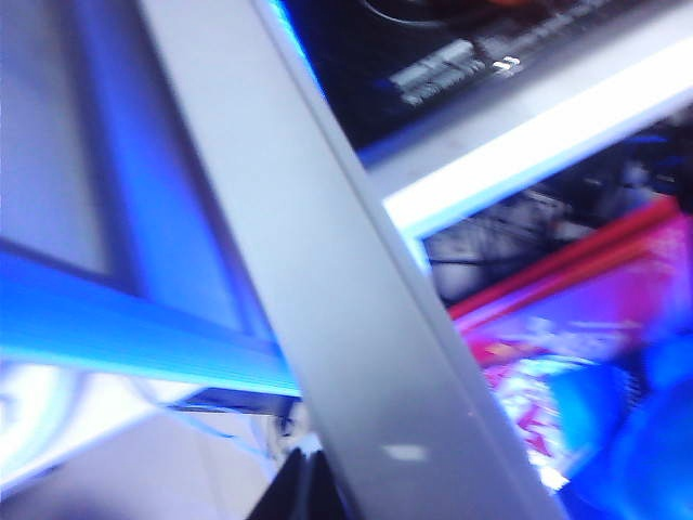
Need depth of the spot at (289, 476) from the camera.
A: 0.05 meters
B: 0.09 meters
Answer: B: 0.09 meters
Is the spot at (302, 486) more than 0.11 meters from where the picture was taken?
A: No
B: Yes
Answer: A: No
